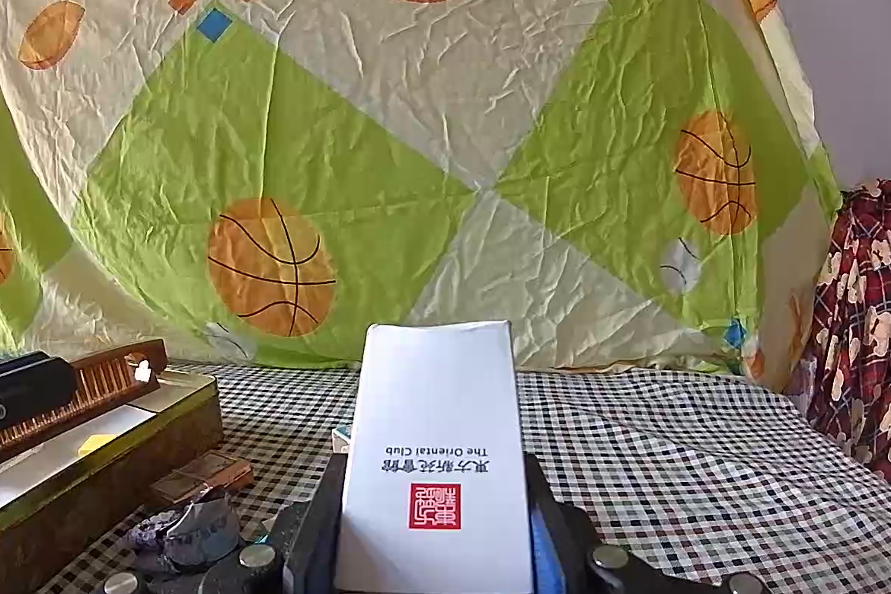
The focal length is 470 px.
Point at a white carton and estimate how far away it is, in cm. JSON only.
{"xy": [434, 527], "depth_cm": 9.2}
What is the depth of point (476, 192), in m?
0.489
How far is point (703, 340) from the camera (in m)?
0.521
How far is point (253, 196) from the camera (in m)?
0.481
